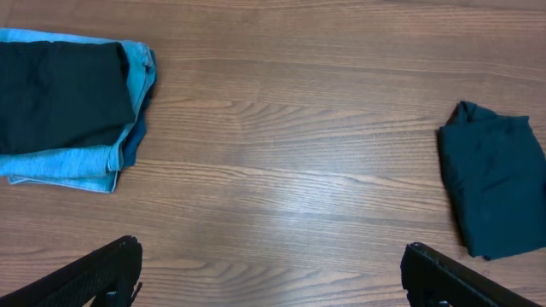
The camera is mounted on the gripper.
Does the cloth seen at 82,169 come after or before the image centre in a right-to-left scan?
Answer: after
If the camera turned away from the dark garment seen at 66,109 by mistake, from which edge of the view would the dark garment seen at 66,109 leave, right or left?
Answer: left
